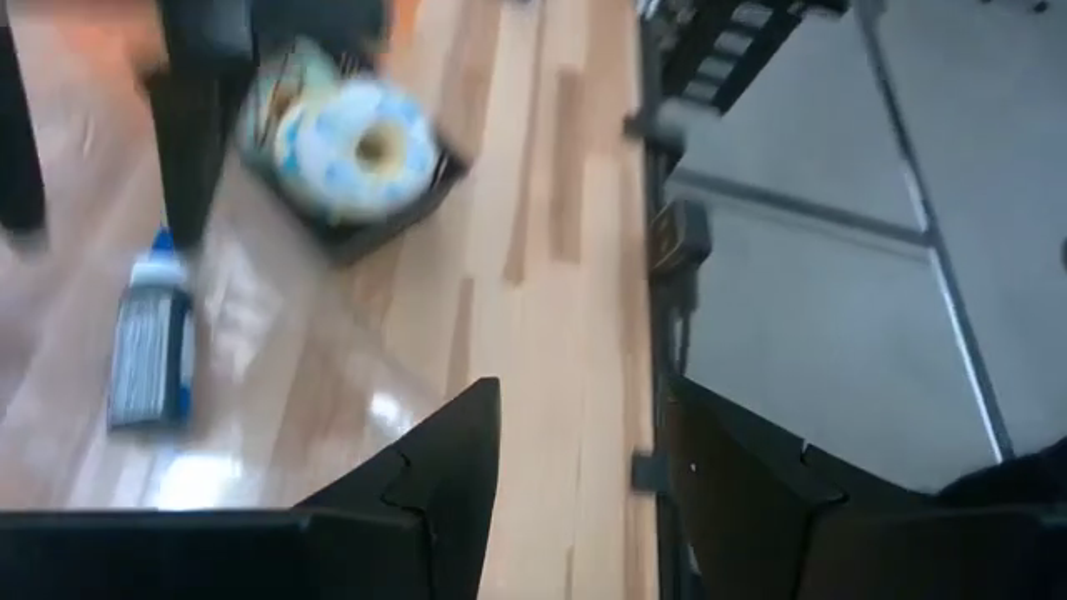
The frosted donut near x=354, y=142 is approximately 0.096 meters in width.
In this image, the depth of the frosted donut near x=354, y=142 is roughly 0.318 meters.
